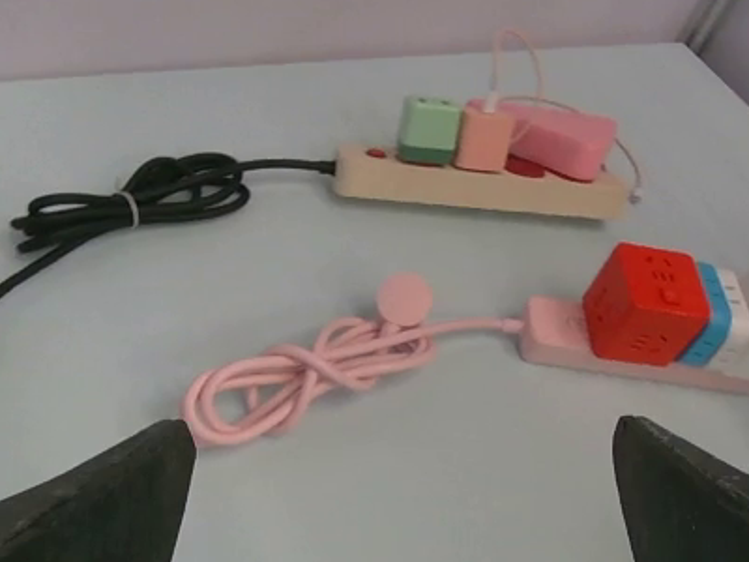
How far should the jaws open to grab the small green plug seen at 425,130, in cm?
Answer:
4.6 cm.
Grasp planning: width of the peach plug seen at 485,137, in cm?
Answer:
4.2 cm.
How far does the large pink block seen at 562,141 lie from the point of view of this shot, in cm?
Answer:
59.8 cm.
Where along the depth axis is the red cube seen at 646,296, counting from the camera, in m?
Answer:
0.471 m.
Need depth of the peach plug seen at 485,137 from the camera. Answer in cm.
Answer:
56.6 cm.
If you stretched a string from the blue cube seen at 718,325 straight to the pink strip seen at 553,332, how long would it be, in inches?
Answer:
4.3 in.
